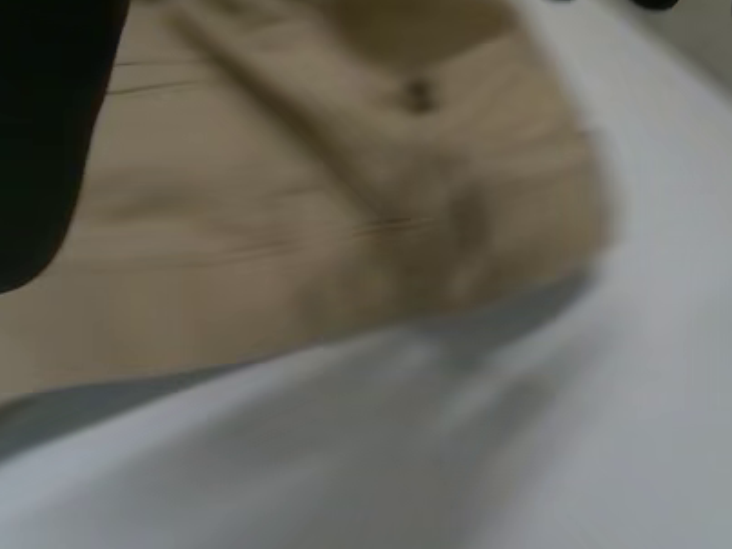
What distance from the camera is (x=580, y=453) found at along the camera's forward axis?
0.281 meters

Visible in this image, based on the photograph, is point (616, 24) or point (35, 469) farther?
point (616, 24)

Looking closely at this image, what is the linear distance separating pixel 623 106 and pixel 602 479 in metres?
0.371

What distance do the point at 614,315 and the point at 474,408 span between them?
10.8cm

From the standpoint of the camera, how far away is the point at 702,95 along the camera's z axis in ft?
2.025

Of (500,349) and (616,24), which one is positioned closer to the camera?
(500,349)

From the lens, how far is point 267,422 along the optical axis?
0.827 feet

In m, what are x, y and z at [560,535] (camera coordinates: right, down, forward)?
(0.070, 0.093, 0.254)

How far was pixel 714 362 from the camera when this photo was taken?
0.349 metres

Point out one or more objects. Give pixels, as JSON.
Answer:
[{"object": "cloth", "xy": [278, 175]}]

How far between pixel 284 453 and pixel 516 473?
0.087 m

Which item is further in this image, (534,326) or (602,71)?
(602,71)

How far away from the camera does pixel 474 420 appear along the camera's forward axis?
0.278 metres

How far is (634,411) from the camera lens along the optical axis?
0.306 m

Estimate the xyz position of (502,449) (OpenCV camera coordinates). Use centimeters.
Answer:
(5.2, 6.7, 27.3)

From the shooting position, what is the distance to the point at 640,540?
0.261 meters

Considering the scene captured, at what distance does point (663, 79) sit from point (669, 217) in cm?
21.9

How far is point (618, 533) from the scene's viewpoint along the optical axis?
0.261 meters
